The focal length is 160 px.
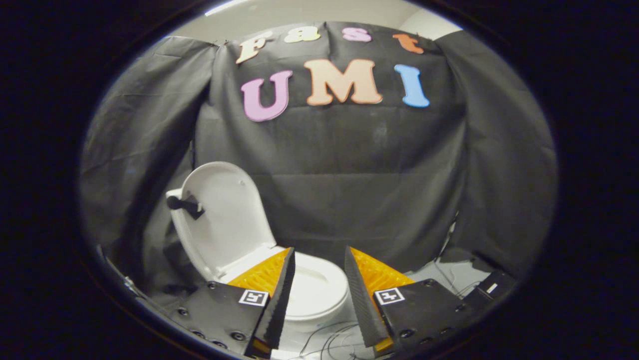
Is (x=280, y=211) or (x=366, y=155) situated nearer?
(x=366, y=155)

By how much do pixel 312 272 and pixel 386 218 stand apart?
0.493m

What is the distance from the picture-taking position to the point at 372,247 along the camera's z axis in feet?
2.644

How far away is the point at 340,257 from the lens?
0.837 meters

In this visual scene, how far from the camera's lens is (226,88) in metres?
0.661

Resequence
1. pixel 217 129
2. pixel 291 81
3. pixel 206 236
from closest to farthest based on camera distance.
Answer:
pixel 206 236 < pixel 291 81 < pixel 217 129

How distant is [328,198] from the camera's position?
0.762 meters

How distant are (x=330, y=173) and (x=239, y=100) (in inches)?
26.68

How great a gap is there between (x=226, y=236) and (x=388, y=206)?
2.385 ft

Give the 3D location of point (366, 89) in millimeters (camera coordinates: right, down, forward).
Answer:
(194, -507, 601)

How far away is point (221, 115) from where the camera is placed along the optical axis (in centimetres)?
70.5

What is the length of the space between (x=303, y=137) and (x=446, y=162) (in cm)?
73.8

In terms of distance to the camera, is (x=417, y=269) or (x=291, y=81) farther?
(x=417, y=269)

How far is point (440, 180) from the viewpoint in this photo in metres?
0.691

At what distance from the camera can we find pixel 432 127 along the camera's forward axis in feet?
2.073

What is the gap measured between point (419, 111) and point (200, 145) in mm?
1188

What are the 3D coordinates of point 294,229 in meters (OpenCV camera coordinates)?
(-0.152, 0.258, 0.816)

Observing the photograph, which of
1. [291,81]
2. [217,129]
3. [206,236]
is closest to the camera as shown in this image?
[206,236]

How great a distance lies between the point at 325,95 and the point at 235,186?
582 mm

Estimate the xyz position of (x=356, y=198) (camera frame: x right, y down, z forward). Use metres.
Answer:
(0.153, 0.063, 0.753)

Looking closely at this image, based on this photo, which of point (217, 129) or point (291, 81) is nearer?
point (291, 81)

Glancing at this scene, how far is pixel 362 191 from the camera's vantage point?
0.744m

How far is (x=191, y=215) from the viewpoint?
0.377m
